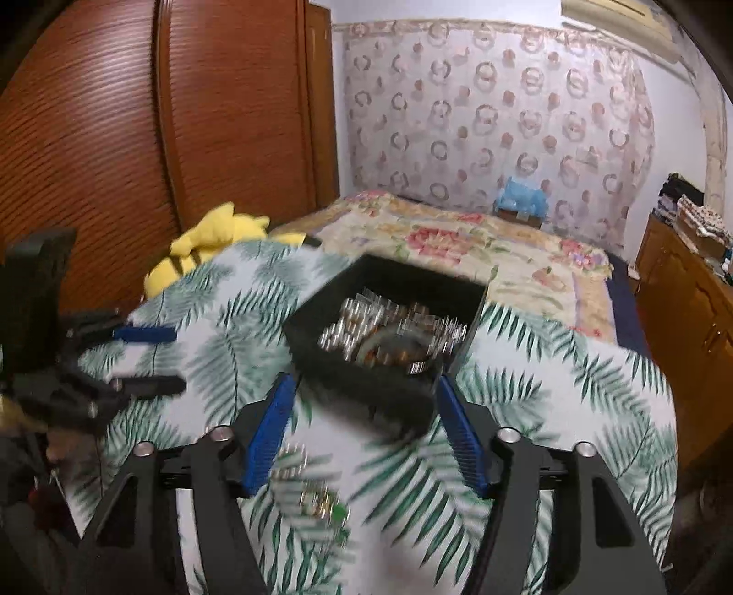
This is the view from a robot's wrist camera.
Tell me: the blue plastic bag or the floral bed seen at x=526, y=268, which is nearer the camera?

The floral bed

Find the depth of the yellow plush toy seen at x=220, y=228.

25.9 in

